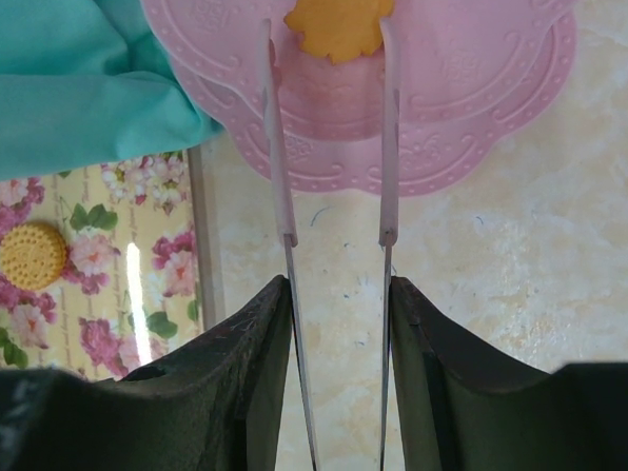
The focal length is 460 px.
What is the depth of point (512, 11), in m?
0.192
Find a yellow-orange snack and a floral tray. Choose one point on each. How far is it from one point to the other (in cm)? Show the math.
Yellow-orange snack: pixel (334, 17), depth ≈ 17.8 cm
Floral tray: pixel (93, 326), depth ≈ 33.2 cm
Difference in the image plane ≈ 24.2 cm
Depth difference = 33.2 − 17.8 = 15.4 cm
Straight-line distance = √(difference in the image plane² + depth difference²) = √(24.2² + 15.4²) = 28.7 cm
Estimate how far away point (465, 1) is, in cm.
19.5
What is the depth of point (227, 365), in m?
0.077
